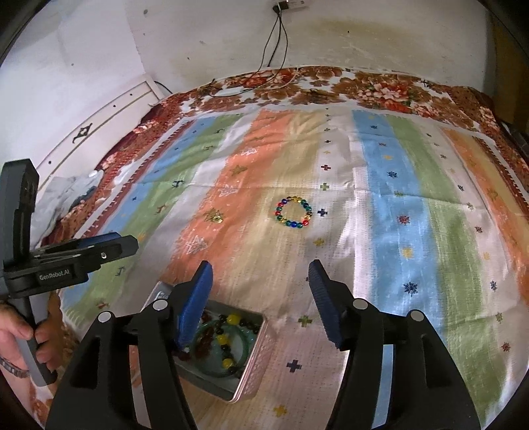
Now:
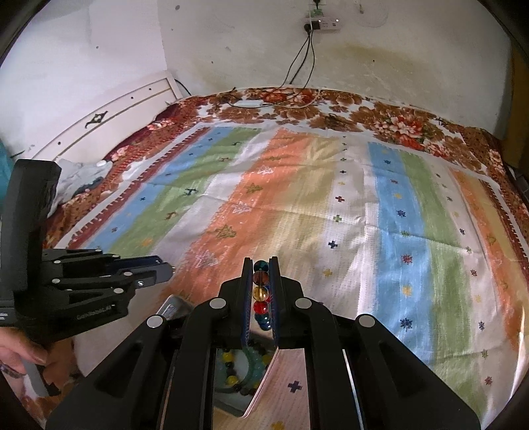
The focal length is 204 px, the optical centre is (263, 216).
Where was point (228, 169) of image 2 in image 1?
[213, 156]
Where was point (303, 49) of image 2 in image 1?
[275, 31]
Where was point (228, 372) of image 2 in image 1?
[224, 355]
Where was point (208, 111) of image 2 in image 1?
[191, 105]
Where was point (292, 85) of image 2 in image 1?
[270, 68]
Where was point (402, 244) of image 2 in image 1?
[397, 204]
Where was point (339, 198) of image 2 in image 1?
[325, 167]
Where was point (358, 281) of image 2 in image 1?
[353, 247]
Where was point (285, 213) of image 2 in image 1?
[271, 188]
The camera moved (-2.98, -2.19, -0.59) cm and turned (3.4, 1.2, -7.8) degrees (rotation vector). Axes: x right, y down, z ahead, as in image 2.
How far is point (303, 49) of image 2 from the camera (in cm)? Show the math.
Match in image 1: (275, 31)
Lens distortion: too large to triangulate
Depth by eye ≈ 73.3 cm
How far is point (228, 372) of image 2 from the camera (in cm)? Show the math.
Match in image 1: (224, 355)
Lens distortion: too large to triangulate
Depth by eye ≈ 18.9 cm
